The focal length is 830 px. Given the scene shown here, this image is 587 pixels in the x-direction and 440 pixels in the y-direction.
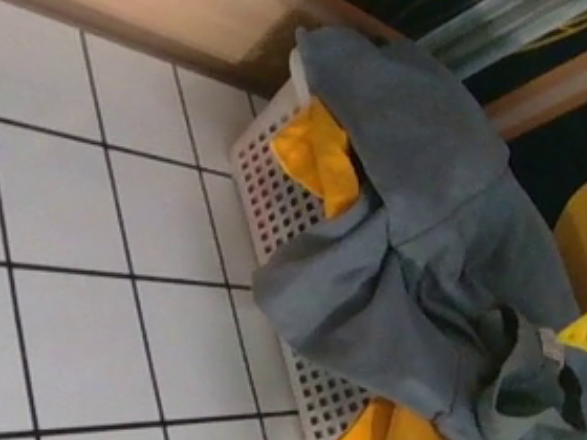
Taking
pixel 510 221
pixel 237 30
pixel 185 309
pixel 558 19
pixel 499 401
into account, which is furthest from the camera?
pixel 558 19

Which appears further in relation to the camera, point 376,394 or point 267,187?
point 267,187

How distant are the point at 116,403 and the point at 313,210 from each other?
0.662 ft

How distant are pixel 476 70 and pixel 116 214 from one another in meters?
0.427

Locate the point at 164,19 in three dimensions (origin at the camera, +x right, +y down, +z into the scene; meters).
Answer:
(-0.105, -0.162, 0.673)

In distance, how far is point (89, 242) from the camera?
52.8cm

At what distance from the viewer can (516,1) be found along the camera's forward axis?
798 mm

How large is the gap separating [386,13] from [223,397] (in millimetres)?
392

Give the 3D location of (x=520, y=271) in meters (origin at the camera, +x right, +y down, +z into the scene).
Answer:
(0.166, 0.039, 0.642)

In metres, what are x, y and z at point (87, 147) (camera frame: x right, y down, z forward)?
(-0.143, -0.050, 0.563)

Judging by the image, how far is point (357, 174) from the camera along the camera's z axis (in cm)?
59.0

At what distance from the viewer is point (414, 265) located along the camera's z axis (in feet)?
1.900

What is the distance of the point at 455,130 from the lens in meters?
0.644

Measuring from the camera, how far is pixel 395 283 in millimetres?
557

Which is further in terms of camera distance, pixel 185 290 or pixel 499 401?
pixel 185 290

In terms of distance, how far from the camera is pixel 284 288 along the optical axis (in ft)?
1.814

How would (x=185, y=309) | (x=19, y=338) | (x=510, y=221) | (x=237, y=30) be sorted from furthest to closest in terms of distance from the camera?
(x=237, y=30)
(x=510, y=221)
(x=185, y=309)
(x=19, y=338)

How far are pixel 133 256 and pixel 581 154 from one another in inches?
17.07

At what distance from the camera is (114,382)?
49.5 centimetres

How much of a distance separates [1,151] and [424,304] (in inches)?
11.69

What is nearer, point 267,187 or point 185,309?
point 185,309

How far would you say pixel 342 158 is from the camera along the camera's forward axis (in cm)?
57.9

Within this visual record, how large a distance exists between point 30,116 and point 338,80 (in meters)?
0.226
